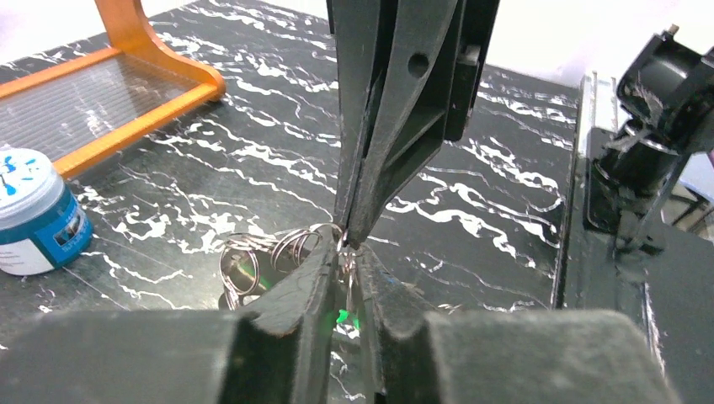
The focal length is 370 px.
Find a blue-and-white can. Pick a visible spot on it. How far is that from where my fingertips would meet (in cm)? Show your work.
Where the fingertips would meet: pixel (344, 249), depth ~ 14.9 cm
Blue-and-white can: pixel (45, 226), depth ~ 25.0 cm
Ahead = object depth - fingertip depth = 25.0 - 14.9 = 10.1 cm
Right of the fingertips ~ -20.9 cm
Down from the fingertips ~ -0.3 cm
Distance = sqrt(ahead**2 + right**2 + down**2) = sqrt(10.1**2 + (-20.9)**2 + (-0.3)**2) = 23.2 cm
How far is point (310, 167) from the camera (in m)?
0.380
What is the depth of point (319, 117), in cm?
44.7
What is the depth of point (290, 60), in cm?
55.2
